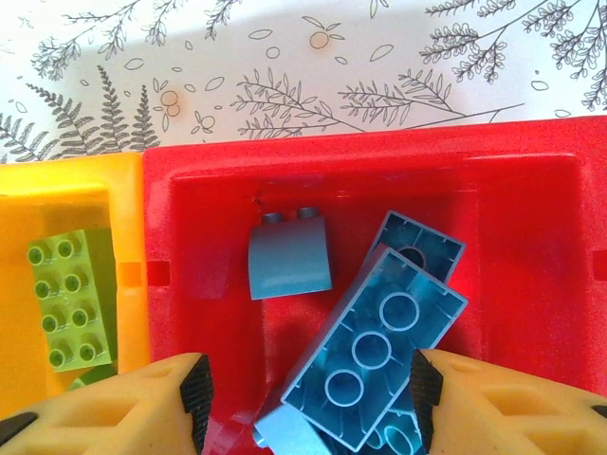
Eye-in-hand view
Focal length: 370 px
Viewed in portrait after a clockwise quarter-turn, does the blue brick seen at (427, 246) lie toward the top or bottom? bottom
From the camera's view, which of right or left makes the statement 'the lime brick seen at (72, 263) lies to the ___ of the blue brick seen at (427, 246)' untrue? right
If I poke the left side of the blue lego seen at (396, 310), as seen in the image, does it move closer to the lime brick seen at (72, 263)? no
